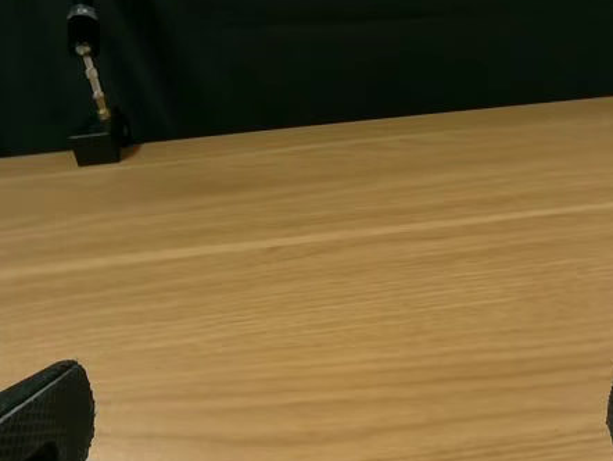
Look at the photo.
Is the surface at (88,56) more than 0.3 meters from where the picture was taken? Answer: Yes.
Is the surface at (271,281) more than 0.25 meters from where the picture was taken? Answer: Yes.
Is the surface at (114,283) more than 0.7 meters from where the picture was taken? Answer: No.
